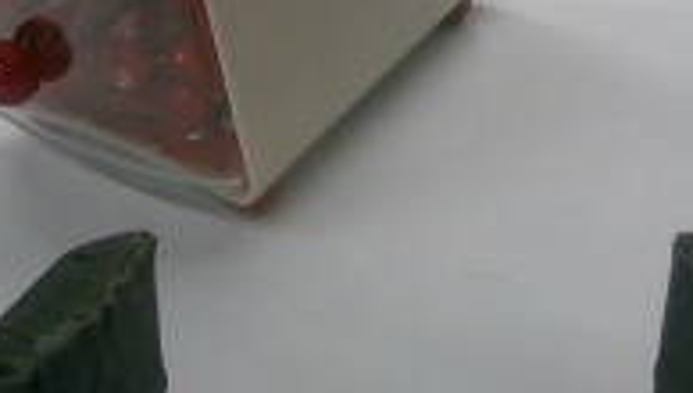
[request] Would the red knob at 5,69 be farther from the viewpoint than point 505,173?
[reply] No
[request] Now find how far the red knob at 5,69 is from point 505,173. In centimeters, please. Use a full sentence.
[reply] The red knob at 5,69 lies at a distance from point 505,173 of about 14.3 cm.
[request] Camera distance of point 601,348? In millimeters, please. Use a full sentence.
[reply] The camera is separated from point 601,348 by 186 mm.
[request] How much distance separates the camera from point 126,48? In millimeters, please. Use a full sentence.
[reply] In camera coordinates, point 126,48 has a depth of 198 mm.
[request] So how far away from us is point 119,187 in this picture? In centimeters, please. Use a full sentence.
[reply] From where the picture was taken, point 119,187 is about 25.1 cm away.
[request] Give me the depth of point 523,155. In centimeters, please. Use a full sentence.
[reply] In camera coordinates, point 523,155 has a depth of 24.2 cm.
